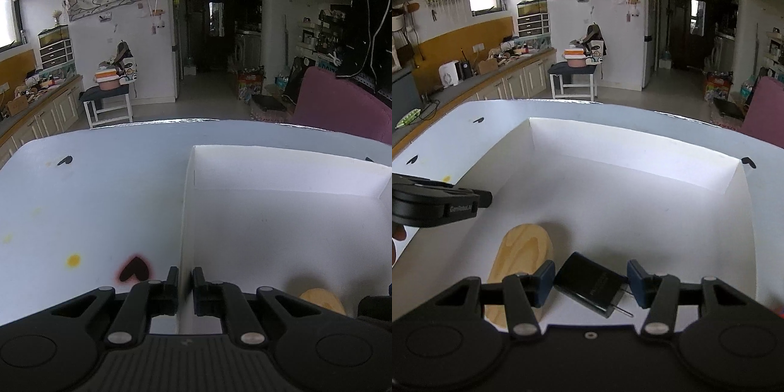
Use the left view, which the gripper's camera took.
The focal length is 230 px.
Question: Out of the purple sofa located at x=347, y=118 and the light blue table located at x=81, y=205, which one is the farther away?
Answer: Looks like the purple sofa.

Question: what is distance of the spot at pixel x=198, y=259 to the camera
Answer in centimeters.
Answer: The camera is 18.0 centimeters from the spot at pixel x=198, y=259.

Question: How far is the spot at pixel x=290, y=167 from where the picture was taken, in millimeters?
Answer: Roughly 224 millimeters.

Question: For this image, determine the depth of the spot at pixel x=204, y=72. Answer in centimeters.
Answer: Somewhere near 366.5 centimeters.

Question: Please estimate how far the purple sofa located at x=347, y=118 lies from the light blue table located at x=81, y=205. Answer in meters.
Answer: Around 1.037 meters, point to point.

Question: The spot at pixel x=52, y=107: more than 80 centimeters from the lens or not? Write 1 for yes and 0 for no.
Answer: 1

